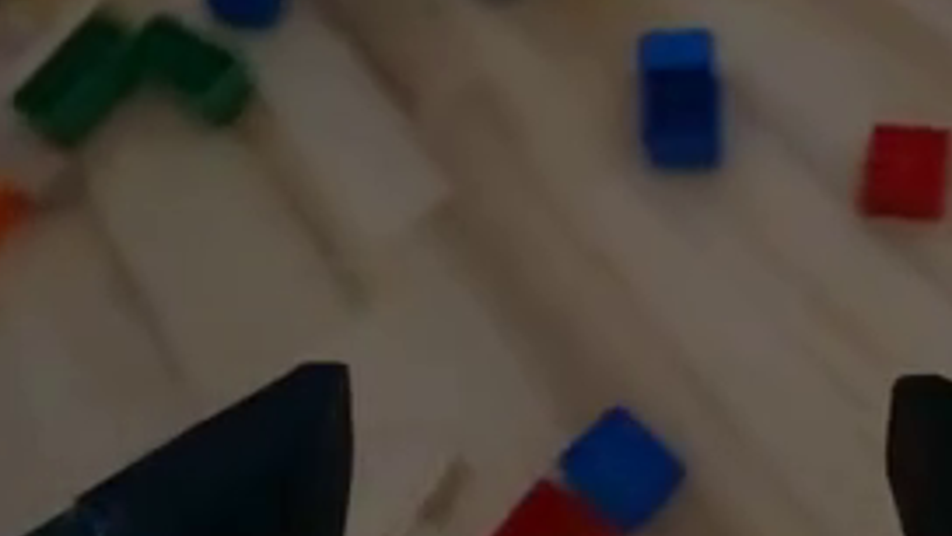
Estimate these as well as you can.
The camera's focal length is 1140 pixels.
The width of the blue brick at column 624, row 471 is 1.4 in.
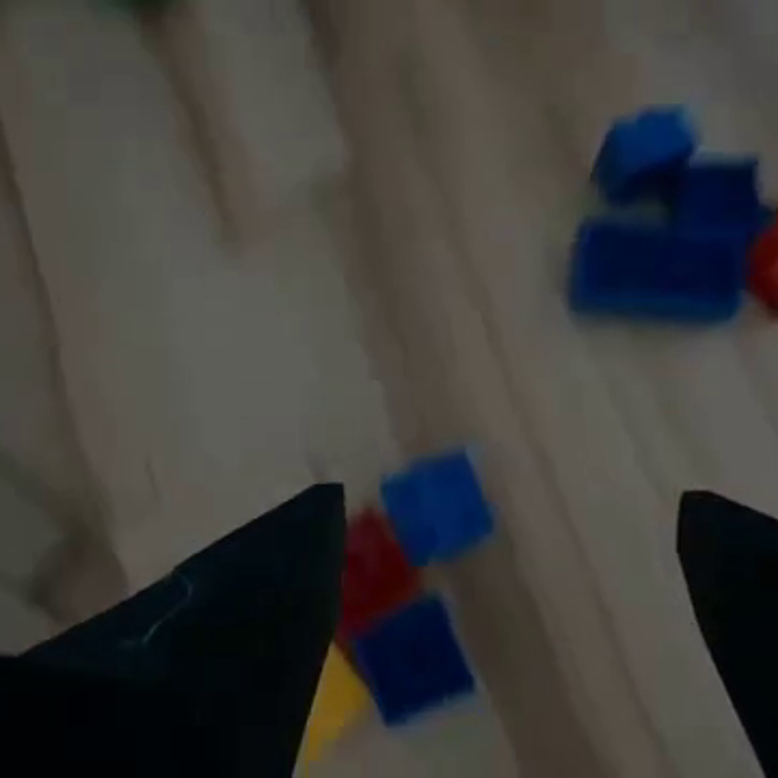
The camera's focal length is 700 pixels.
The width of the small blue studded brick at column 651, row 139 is 1.7 in.
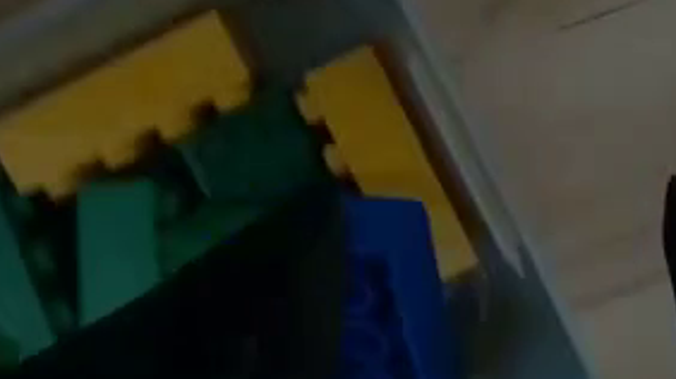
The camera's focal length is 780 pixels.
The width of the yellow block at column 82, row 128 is 0.9 in.
